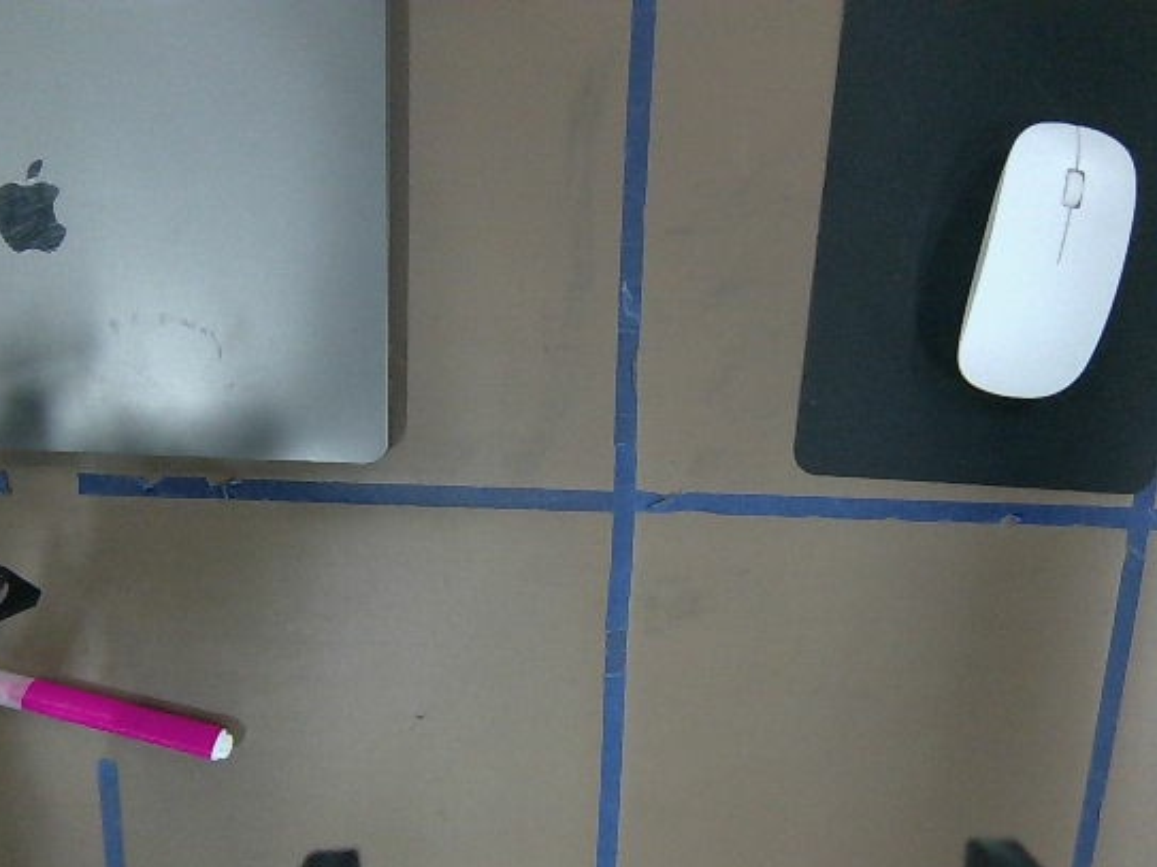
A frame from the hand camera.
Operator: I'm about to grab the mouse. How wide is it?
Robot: About 6.0 cm, judging by the image.
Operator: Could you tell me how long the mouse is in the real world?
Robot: 11.3 cm end to end.
